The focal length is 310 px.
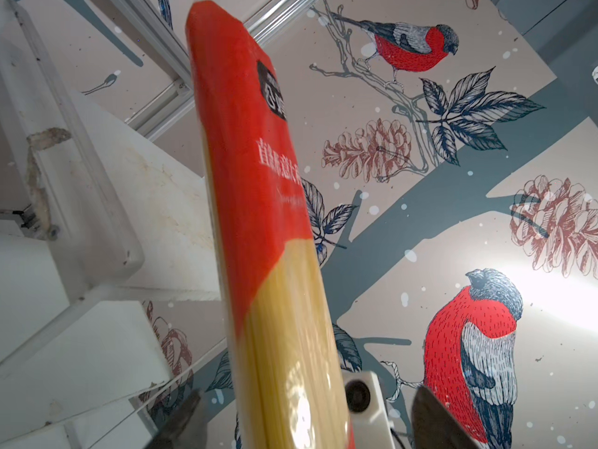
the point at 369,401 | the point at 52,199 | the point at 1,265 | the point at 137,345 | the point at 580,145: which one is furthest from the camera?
the point at 580,145

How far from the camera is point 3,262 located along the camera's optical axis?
0.324 metres

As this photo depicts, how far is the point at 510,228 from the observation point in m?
0.562

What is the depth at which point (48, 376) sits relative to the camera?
0.294m

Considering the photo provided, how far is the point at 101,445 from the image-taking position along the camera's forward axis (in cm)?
47.5

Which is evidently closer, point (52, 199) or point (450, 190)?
point (52, 199)

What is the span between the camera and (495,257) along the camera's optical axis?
1.853 ft

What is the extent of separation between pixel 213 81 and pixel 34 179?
0.112 m

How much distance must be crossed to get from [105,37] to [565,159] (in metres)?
0.778

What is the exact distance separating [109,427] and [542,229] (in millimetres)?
789

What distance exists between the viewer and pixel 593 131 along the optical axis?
544 millimetres

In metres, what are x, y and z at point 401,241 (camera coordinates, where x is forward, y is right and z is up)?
(0.582, 0.191, -0.029)

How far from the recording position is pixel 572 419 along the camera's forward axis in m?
0.558

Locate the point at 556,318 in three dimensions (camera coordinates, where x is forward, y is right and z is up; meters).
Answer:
(0.557, 0.466, -0.158)

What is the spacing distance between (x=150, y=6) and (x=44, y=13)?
0.121 meters

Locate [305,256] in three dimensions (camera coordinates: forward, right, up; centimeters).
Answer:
(13.9, 0.3, -1.3)

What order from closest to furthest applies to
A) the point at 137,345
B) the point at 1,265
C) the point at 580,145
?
the point at 1,265
the point at 137,345
the point at 580,145

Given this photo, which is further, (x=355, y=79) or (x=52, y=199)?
(x=355, y=79)

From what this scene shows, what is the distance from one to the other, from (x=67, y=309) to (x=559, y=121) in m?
0.733

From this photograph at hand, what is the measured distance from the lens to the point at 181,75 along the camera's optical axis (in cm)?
56.0

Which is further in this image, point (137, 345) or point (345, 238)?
point (345, 238)

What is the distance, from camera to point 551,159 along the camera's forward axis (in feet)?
1.814

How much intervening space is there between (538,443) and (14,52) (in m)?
0.855
